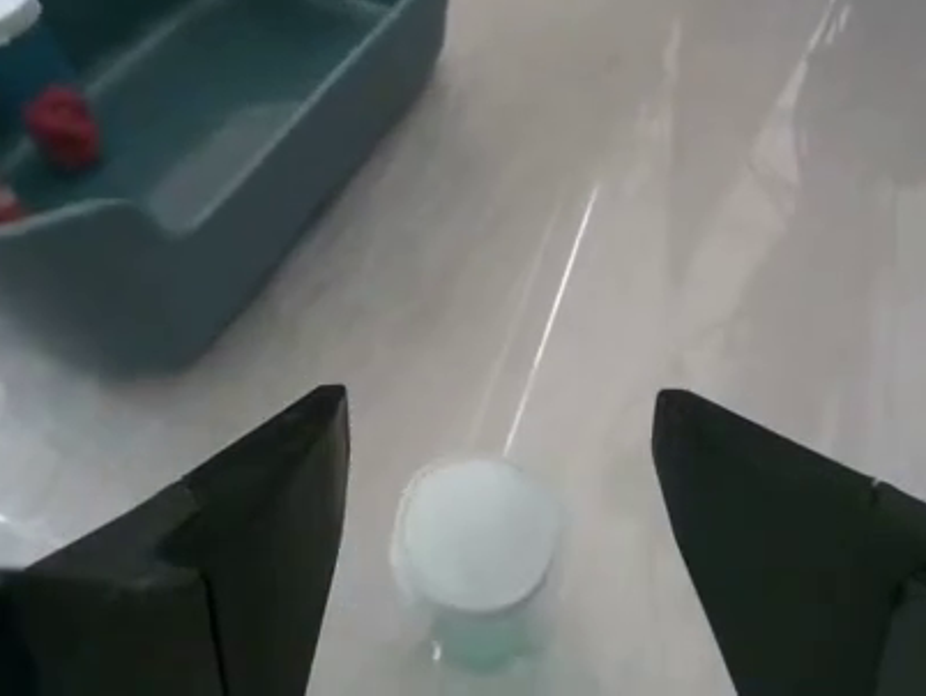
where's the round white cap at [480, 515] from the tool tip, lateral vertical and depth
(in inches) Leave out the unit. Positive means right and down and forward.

[-0.1, 0.7, 0.1]

